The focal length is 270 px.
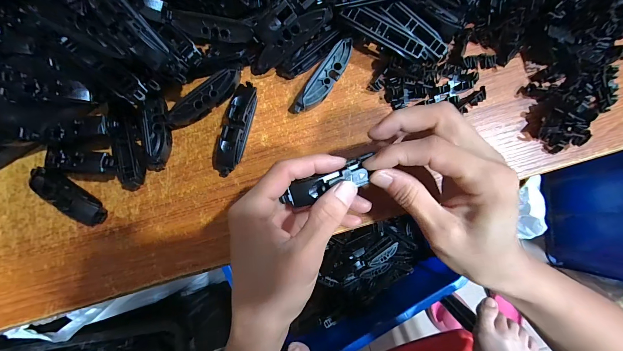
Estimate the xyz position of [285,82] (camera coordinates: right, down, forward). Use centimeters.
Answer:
(-2.4, -8.6, 24.9)

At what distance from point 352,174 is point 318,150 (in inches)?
2.83

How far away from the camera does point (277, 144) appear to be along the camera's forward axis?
0.24 metres

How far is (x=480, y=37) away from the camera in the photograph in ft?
0.79

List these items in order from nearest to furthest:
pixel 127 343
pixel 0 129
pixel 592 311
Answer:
1. pixel 592 311
2. pixel 0 129
3. pixel 127 343

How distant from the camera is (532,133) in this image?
0.23 metres

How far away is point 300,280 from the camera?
148 mm

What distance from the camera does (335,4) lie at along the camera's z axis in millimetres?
210

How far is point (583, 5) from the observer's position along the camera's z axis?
0.20 m

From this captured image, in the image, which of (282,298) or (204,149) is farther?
(204,149)

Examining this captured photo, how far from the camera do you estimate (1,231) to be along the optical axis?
0.798ft

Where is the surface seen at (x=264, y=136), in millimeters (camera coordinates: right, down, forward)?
(-42, -35, 243)

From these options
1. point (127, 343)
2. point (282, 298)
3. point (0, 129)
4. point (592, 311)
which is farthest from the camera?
point (127, 343)

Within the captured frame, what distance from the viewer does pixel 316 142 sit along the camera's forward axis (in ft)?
0.79

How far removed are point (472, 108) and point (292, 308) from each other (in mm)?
216

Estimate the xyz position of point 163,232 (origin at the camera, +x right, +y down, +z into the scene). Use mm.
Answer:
(-129, 49, 237)

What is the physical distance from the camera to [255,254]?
6.08 inches

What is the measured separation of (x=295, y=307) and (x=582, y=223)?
868mm

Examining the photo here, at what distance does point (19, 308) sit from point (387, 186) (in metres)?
0.32

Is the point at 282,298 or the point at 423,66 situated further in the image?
the point at 423,66

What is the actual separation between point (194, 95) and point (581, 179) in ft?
2.89

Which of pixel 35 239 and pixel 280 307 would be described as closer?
pixel 280 307
